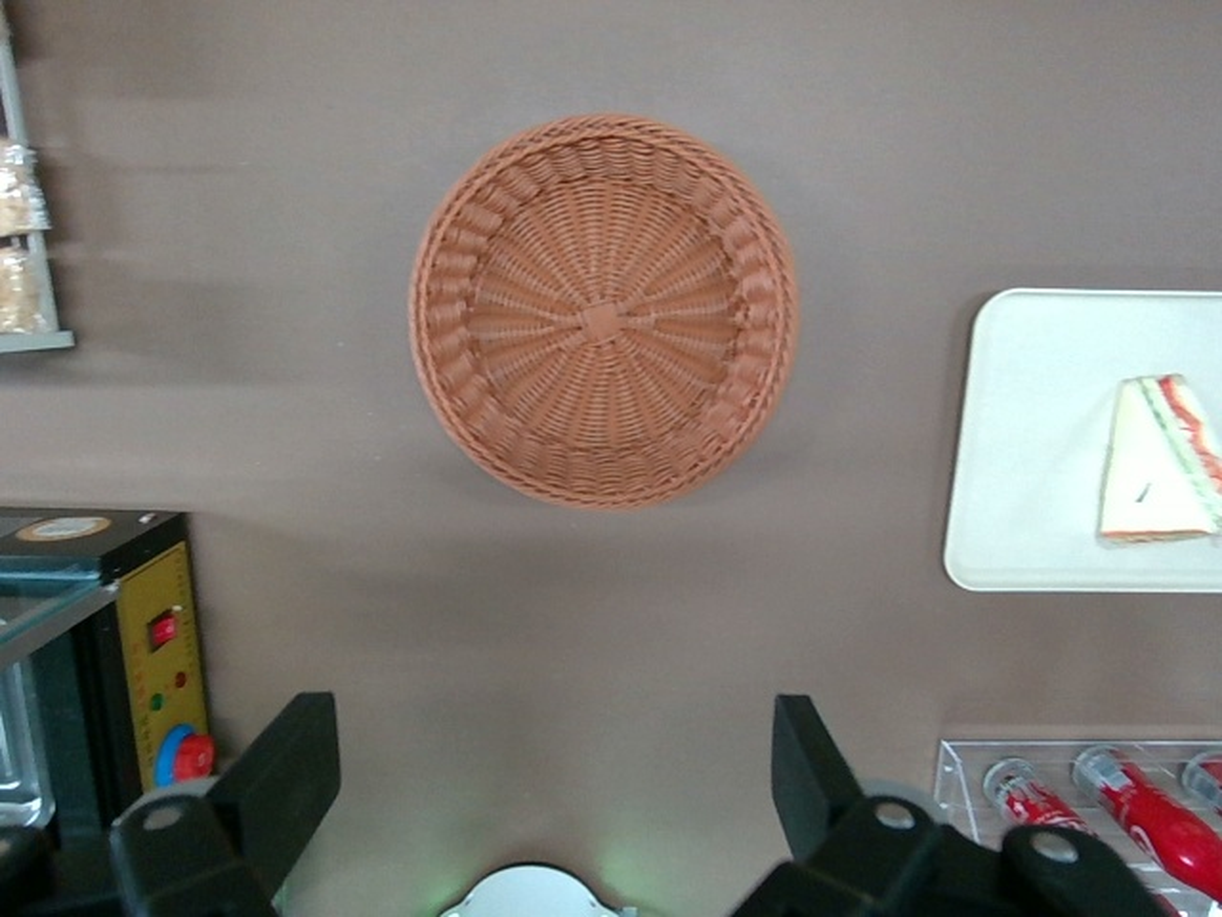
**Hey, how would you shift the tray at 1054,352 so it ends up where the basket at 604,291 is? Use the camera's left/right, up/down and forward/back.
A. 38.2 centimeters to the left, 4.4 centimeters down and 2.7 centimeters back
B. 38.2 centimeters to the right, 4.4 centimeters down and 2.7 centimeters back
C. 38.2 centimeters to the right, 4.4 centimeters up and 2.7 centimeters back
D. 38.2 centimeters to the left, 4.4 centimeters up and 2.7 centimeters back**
D. 38.2 centimeters to the left, 4.4 centimeters up and 2.7 centimeters back

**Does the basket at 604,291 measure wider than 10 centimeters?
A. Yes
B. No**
A. Yes

